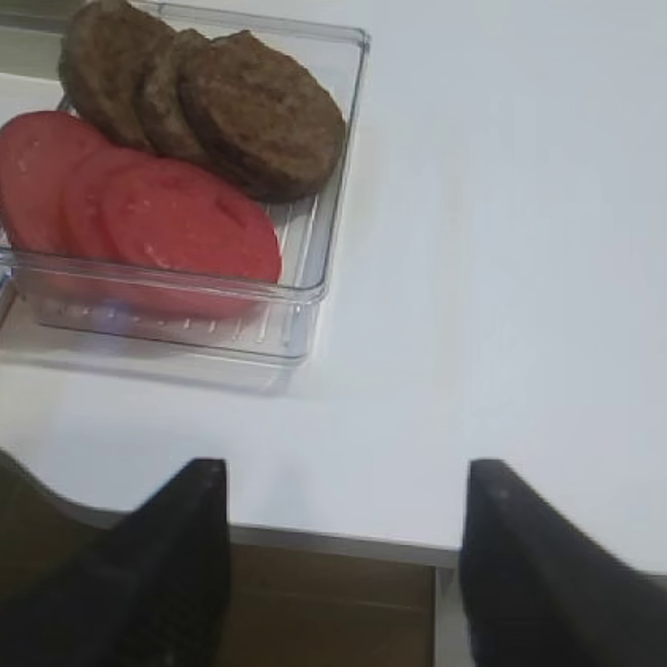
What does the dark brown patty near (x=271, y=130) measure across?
I'd put it at 8.3cm.

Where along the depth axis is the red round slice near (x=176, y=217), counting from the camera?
The depth is 33.8cm.

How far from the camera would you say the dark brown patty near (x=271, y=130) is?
It's about 37.3cm away.

